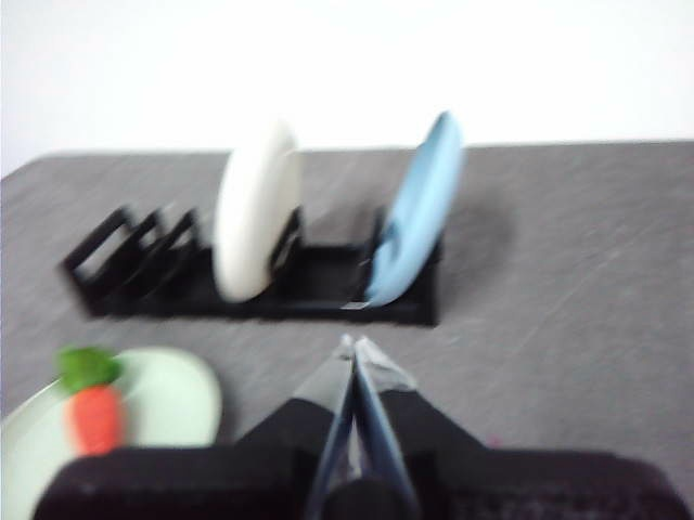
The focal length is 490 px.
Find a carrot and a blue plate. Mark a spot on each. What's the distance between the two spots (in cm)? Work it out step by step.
Carrot: at (90, 368), depth ≈ 44.5 cm
Blue plate: at (425, 197), depth ≈ 38.8 cm
Difference across the image ≈ 33.1 cm
Depth difference = 44.5 − 38.8 = 5.7 cm
Distance = √(difference across the image² + depth difference²) = √(33.1² + 5.7²) = 33.6 cm
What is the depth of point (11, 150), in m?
1.02
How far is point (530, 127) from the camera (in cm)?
76.0
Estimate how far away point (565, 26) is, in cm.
66.9
